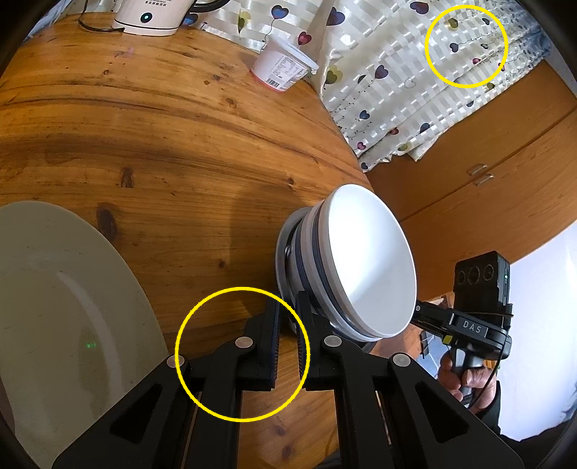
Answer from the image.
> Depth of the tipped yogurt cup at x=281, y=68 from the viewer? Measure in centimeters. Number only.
30.9
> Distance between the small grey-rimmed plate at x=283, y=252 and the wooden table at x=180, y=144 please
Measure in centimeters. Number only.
13.5
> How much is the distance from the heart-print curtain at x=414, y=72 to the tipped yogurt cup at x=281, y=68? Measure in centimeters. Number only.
68.5
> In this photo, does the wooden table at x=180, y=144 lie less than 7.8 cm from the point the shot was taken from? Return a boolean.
false
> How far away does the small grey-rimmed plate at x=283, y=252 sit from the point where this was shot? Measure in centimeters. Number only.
13.9
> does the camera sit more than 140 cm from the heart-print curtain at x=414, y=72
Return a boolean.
false
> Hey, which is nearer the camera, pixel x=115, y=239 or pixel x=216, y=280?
pixel x=115, y=239
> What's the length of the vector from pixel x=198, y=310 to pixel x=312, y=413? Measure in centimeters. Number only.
12.6
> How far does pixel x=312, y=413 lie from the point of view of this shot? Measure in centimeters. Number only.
14.2
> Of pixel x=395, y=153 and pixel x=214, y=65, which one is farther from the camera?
pixel x=395, y=153
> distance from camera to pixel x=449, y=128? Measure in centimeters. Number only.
72.3
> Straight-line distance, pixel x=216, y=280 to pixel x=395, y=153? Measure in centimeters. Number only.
103.6
